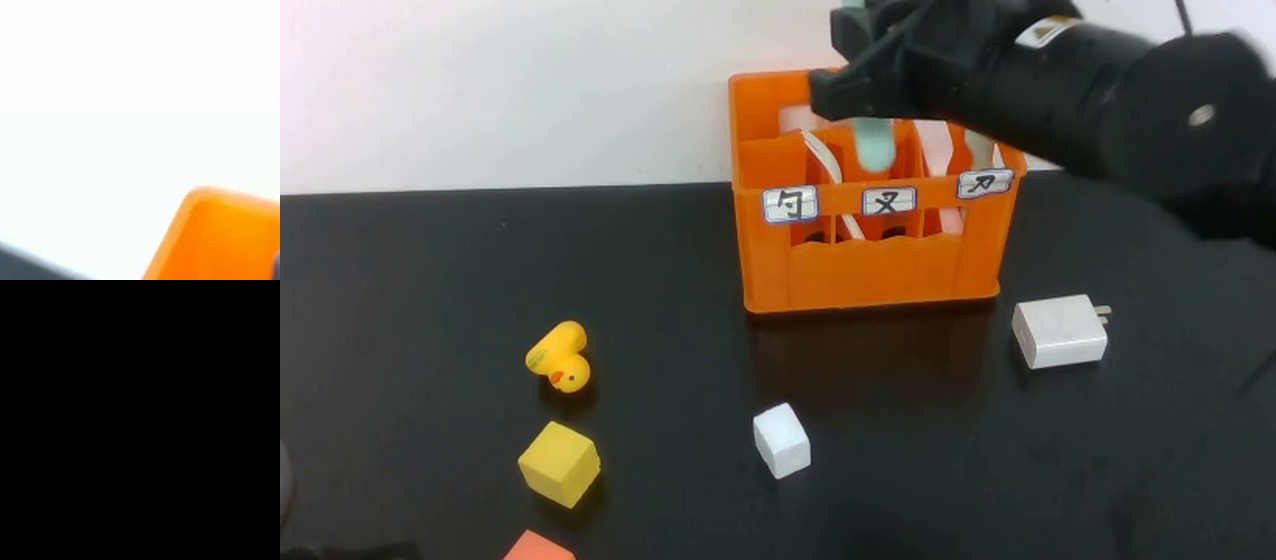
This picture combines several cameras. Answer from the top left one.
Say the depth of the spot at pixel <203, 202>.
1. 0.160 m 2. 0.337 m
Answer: 2. 0.337 m
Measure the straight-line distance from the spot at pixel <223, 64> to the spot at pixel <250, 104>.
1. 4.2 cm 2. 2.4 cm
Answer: 2. 2.4 cm
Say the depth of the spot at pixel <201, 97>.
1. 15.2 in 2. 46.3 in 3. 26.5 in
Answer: 1. 15.2 in
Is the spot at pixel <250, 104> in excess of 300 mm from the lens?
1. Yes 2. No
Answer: 1. Yes
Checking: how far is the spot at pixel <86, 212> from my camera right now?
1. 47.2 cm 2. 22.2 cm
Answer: 1. 47.2 cm
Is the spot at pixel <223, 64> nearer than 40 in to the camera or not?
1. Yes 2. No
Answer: 1. Yes
